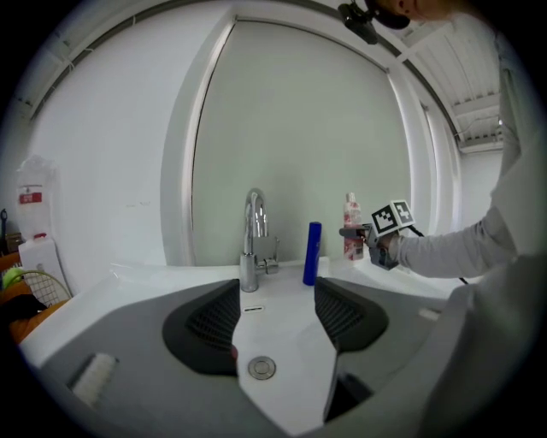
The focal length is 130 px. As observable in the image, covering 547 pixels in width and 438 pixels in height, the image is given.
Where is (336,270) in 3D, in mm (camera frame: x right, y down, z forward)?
(209, 180, 399)

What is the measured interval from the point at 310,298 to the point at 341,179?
54.2cm

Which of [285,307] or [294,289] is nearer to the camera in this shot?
[285,307]

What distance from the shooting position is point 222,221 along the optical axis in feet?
1.60

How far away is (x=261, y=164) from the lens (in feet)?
1.63

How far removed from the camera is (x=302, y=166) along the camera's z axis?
532 mm

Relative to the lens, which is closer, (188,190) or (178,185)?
(178,185)

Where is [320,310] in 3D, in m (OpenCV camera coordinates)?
(0.033, 0.068, 0.080)

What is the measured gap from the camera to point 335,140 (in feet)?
1.81

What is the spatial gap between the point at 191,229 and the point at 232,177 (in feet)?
0.88

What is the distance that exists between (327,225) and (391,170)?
0.63 meters

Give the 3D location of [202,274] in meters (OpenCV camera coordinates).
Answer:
(-0.207, 0.158, 0.318)

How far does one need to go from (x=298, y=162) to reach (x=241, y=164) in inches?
9.51

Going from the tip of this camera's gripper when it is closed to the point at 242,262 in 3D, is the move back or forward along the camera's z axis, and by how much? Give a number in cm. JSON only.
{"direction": "forward", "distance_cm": 19.3}

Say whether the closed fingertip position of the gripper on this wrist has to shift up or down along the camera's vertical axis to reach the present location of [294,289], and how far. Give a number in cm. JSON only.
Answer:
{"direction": "down", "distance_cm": 14.6}

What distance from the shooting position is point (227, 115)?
17.52 inches

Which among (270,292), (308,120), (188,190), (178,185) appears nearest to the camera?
(270,292)

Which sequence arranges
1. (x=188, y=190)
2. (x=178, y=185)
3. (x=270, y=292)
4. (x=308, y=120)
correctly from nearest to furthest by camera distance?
(x=270, y=292) < (x=178, y=185) < (x=188, y=190) < (x=308, y=120)

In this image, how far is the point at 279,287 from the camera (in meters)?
0.33

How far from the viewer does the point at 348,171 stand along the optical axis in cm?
58.2

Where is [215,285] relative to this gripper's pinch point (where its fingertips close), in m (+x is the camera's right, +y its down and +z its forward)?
(-0.047, -0.009, -0.035)

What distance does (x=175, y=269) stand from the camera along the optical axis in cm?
30.9

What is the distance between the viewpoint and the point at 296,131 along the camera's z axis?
510mm

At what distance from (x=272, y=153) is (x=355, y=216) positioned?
0.40 metres

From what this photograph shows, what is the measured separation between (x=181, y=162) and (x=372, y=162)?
0.94 meters

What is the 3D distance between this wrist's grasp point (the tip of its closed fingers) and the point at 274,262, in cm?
23.5

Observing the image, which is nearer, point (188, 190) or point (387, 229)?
point (387, 229)
